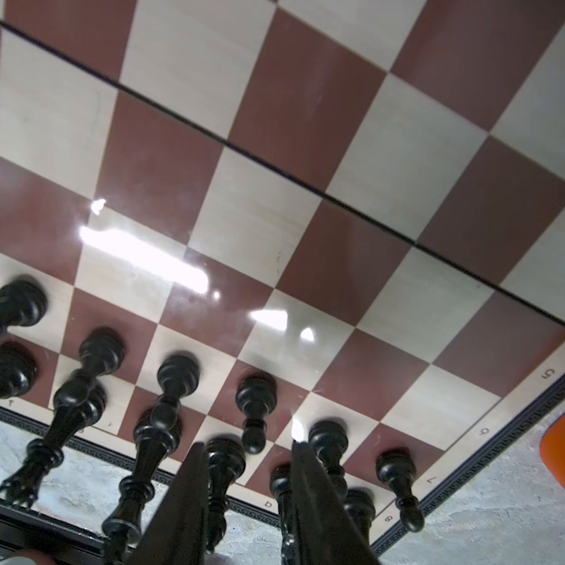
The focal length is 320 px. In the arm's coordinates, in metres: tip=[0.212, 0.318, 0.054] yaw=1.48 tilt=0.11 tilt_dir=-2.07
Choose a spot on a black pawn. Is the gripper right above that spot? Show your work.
Black pawn: pixel (20, 309)
Spot straight below the gripper: (252, 395)
Offset right in the image ≈ -0.078 m
Offset up in the image ≈ 0.032 m
Image right, in the arm's axes = (cos(yaw), sin(yaw)) = (cos(1.48), sin(1.48)) = (0.091, 0.996)
Image up, in the arm's axes = (-sin(yaw), cos(yaw)) = (-0.996, 0.091)
Move = offset right × image right + offset up × image up = -0.078 × (0.091, 0.996) + 0.032 × (-0.996, 0.091) = (-0.039, -0.075) m
New position = tip + move = (0.212, 0.318) + (-0.039, -0.075) = (0.173, 0.243) m
Length of the move = √((-0.039)² + (-0.075)²) = 0.085 m
Lined up (within 0.02 m)? 0.085 ≥ 0.02, so no
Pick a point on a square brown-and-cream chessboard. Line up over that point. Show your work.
Square brown-and-cream chessboard: pixel (253, 187)
Spot straight below the gripper: (252, 395)
Offset right in the image ≈ -0.001 m
Offset up in the image ≈ 0.069 m
Image right, in the arm's axes = (cos(yaw), sin(yaw)) = (cos(1.48), sin(1.48)) = (0.091, 0.996)
Image up, in the arm's axes = (-sin(yaw), cos(yaw)) = (-0.996, 0.091)
Move = offset right × image right + offset up × image up = -0.001 × (0.091, 0.996) + 0.069 × (-0.996, 0.091) = (-0.069, 0.005) m
New position = tip + move = (0.212, 0.318) + (-0.069, 0.005) = (0.143, 0.323) m
Length of the move = √((-0.069)² + 0.005²) = 0.069 m
Lined up before moving (within 0.02 m)? 0.069 ≥ 0.02, so no
